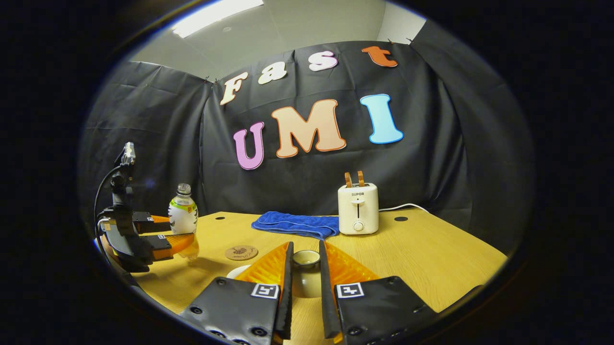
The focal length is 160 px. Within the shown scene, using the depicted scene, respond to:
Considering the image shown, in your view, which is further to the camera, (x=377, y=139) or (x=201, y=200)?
(x=201, y=200)

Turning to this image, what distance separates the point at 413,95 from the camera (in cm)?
55.1

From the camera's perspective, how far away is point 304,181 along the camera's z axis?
82.6cm

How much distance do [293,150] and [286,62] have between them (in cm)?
86.8

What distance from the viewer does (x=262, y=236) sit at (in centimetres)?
50.0

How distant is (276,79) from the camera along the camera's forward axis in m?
0.899

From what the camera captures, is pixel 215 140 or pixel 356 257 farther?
pixel 215 140

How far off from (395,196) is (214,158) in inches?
48.88

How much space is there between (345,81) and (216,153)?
1080 mm

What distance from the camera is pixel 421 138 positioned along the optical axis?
55.0 cm

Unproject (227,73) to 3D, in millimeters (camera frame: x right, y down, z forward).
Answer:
(-893, -1293, 1130)

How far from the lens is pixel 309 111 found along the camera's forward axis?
80.8 centimetres

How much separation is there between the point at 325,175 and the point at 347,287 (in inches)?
29.00

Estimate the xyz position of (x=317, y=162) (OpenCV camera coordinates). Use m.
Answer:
(0.051, -0.083, 0.796)

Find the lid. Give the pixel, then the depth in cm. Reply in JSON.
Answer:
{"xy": [306, 259], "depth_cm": 11.7}

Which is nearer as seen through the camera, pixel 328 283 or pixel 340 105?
pixel 328 283

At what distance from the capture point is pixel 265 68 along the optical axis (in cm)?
95.4

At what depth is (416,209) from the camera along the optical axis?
0.587m
